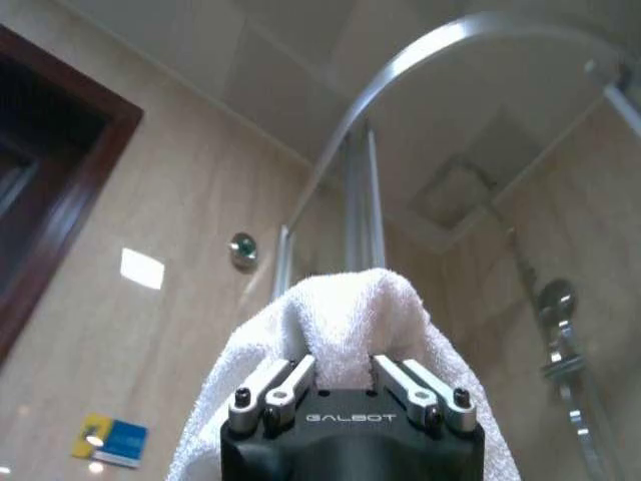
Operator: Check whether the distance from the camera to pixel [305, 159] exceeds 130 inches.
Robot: nope
